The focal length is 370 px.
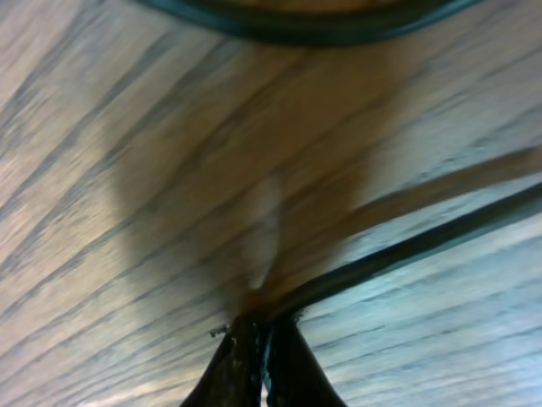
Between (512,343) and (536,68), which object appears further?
(512,343)

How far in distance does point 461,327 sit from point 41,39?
0.11 meters

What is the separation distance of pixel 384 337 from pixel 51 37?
0.10m

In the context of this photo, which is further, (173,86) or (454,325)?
(454,325)

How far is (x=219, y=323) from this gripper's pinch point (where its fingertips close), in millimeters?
15

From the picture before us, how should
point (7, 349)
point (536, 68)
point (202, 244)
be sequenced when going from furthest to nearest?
point (7, 349) > point (202, 244) > point (536, 68)

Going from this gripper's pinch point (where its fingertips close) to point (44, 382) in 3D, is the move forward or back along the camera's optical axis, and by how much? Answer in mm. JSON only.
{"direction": "forward", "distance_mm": 31}

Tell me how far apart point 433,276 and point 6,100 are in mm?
95

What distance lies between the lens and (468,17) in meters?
0.05

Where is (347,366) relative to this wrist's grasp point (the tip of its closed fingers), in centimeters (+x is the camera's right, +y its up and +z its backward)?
(2.1, -1.2, -0.9)

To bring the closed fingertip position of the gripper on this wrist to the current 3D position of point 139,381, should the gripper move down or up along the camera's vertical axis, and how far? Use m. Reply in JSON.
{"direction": "down", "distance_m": 0.023}

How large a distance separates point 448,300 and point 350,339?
0.089ft

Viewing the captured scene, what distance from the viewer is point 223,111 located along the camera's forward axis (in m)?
0.07

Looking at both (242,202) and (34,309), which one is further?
(34,309)

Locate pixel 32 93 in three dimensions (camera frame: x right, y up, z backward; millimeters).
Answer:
(-45, 21, -68)

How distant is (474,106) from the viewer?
6.1 cm

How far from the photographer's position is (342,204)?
0.244ft

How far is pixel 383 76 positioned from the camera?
2.37 inches

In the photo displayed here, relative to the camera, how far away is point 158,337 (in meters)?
0.10

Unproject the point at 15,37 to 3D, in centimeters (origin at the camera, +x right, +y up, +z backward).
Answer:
(-4.4, 2.9, -6.3)

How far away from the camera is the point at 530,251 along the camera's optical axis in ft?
0.25

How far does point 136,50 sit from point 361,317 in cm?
7.7

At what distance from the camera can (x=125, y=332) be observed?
4.16 inches

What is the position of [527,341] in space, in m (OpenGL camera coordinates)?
(0.065, -0.035, -0.091)

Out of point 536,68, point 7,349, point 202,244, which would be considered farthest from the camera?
point 7,349

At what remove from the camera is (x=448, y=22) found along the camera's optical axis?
5.5 cm
